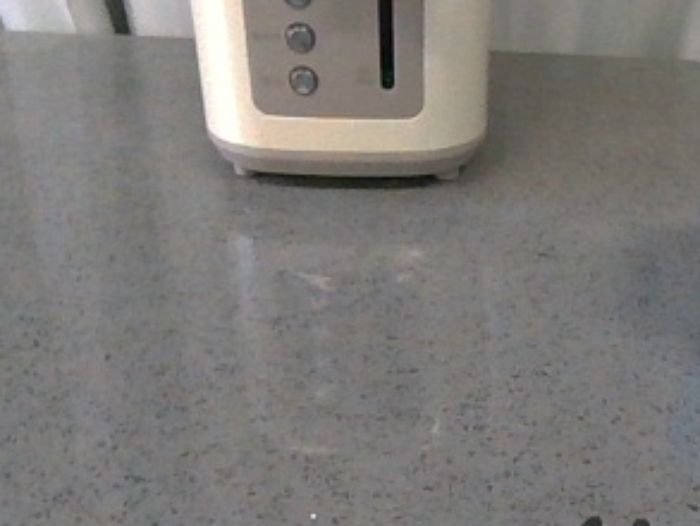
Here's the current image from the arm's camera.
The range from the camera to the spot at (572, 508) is 304 millimetres.
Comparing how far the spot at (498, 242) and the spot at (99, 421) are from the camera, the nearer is the spot at (99, 421).
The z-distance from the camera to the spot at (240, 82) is 495 millimetres.
